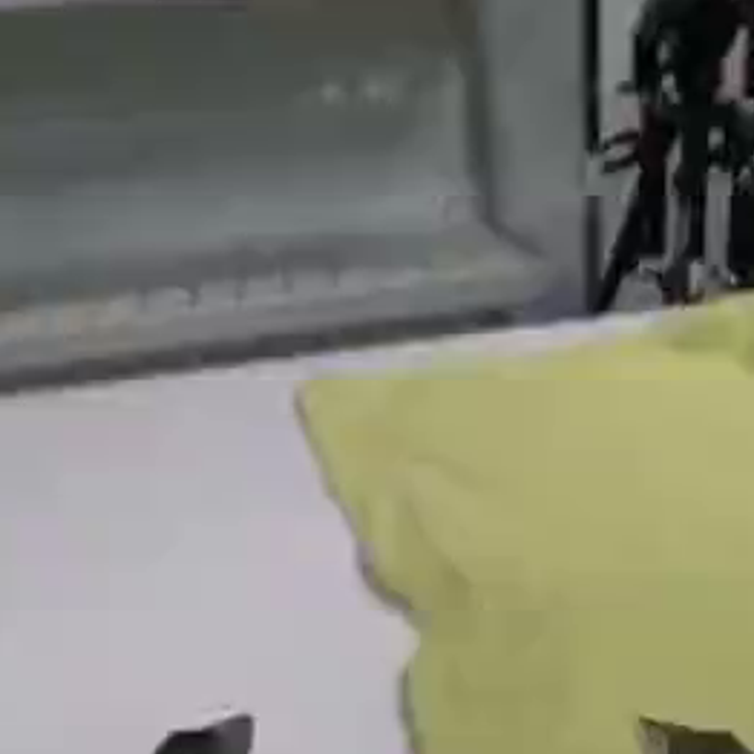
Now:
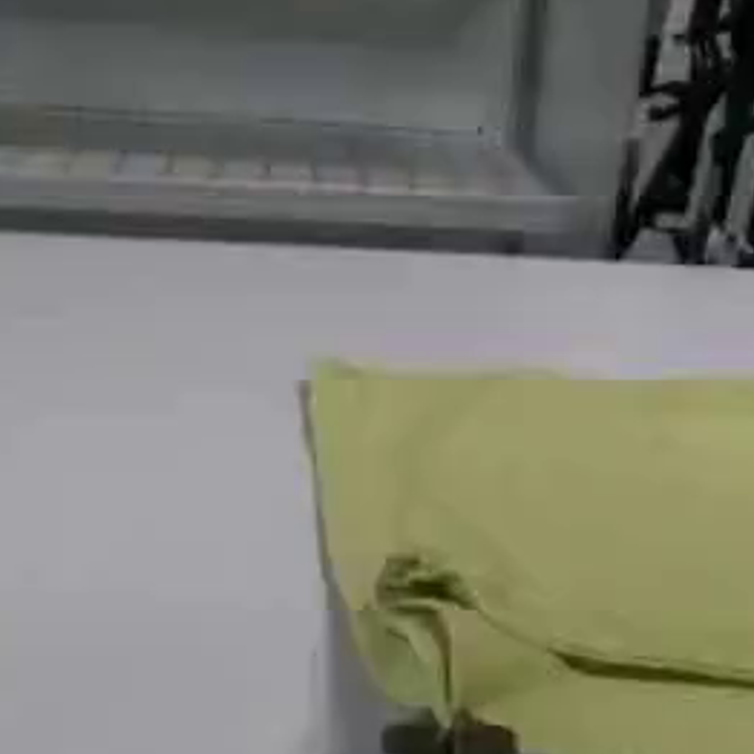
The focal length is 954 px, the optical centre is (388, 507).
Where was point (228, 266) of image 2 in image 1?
[198, 393]
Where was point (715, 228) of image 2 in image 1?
[695, 264]
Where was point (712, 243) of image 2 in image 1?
[695, 278]
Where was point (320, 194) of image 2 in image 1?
[296, 303]
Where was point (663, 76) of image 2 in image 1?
[612, 128]
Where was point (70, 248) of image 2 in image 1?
[40, 404]
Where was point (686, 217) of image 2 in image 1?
[664, 258]
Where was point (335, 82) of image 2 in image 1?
[297, 194]
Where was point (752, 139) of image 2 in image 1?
[714, 171]
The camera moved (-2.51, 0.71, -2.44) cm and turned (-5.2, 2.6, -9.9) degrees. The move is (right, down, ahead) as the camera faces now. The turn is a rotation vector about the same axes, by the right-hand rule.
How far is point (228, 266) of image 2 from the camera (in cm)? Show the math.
In image 1: (198, 393)
Lens distortion: small
Without the rotation = (198, 393) rotated by (5.2, -2.6, 9.9) degrees = (180, 267)
Disparity in x = 180 − 228 = -48 px
Pixels from centre = 180 − 388 = -208 px
Depth = (focal length × move right − pixels from centre × move ahead) / disparity = (954 × (-2.51) − (-208) × (-2.44)) / (-48) = (-2394.54 − 507.52) / (-48) = -2902.06 / (-48) = 60.5 cm
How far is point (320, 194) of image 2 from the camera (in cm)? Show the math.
In image 1: (296, 303)
Lens distortion: small
Without the rotation = (296, 303) rotated by (5.2, -2.6, 9.9) degrees = (295, 193)
Disparity in x = 295 − 320 = -25 px
Pixels from centre = 295 − 388 = -93 px
Depth = (focal length × move right − pixels from centre × move ahead) / disparity = (954 × (-2.51) − (-93) × (-2.44)) / (-25) = (-2394.54 − 226.92) / (-25) = -2621.46 / (-25) = 104.9 cm
